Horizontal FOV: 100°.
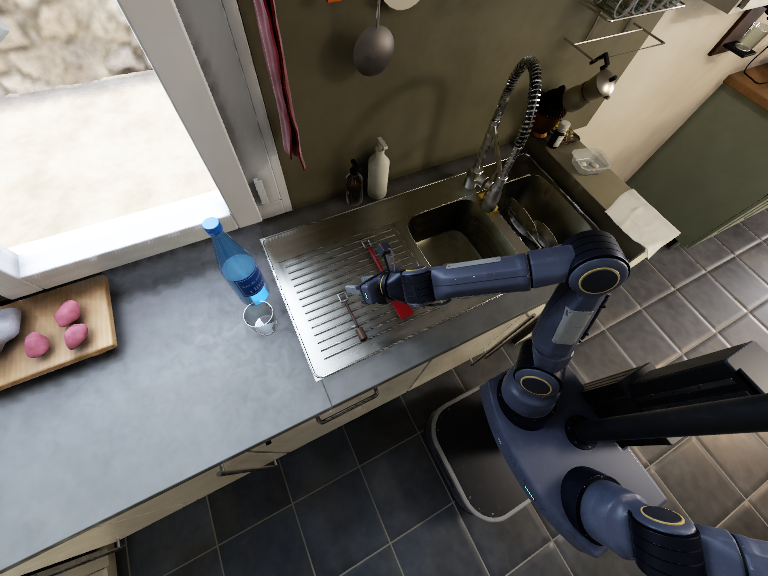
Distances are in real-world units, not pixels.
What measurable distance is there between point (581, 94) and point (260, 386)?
4.154ft

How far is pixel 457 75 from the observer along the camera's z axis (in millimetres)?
917

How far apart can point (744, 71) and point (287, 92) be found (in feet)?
8.145

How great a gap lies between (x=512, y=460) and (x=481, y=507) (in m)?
0.563

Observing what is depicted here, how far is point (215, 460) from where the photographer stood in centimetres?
71.7

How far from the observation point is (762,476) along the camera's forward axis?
163.1cm

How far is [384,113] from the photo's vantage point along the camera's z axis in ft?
2.988

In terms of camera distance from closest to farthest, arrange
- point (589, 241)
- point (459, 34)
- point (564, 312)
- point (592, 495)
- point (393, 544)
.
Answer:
point (589, 241) < point (564, 312) < point (592, 495) < point (459, 34) < point (393, 544)

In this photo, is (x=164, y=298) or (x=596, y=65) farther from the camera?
(x=596, y=65)

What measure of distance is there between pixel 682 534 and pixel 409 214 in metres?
0.981

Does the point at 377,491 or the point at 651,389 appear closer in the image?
the point at 651,389

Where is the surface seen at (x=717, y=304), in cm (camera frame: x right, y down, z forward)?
(217.5, 10.8, 209.5)

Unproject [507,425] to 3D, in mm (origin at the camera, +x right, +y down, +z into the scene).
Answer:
(342, 381, 890)

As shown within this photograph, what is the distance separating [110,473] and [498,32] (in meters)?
1.419

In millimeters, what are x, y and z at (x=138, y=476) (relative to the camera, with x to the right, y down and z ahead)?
(-530, 407, 693)

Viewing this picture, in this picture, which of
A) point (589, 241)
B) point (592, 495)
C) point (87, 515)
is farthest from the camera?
point (592, 495)

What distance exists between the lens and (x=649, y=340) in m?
1.940

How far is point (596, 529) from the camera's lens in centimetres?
72.9

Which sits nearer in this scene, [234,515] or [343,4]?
[343,4]

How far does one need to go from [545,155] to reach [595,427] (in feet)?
3.092

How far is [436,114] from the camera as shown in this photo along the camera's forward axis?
1001 millimetres

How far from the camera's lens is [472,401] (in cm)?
145.6

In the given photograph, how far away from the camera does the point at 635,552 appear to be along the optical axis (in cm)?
66.1
